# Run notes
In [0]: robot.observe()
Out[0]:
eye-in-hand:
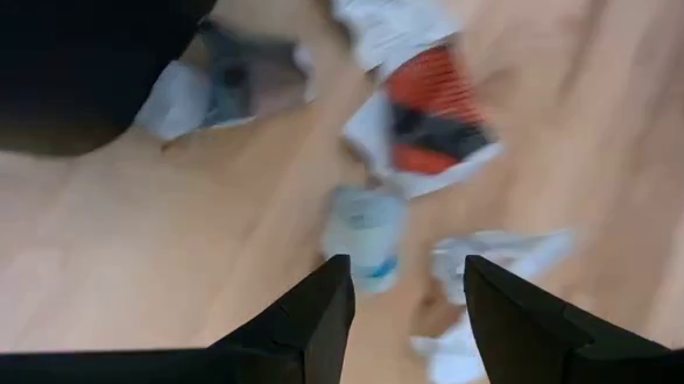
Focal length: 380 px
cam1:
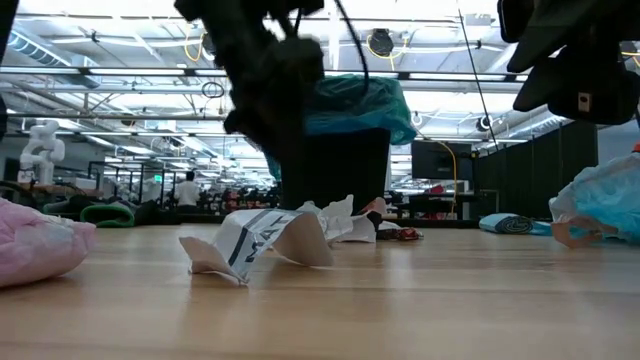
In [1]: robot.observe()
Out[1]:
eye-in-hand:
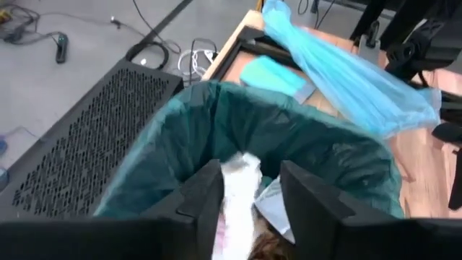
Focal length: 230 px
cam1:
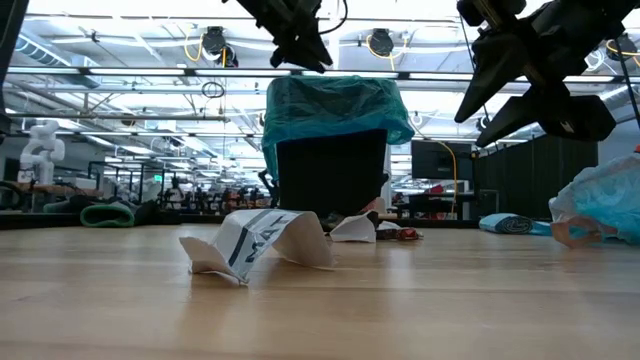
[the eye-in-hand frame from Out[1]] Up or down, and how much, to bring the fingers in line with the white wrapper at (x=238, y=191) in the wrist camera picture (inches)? down 3.2
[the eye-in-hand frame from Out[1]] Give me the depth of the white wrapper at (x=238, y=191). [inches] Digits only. 9.3
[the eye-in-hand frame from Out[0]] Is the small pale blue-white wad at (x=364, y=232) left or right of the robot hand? left
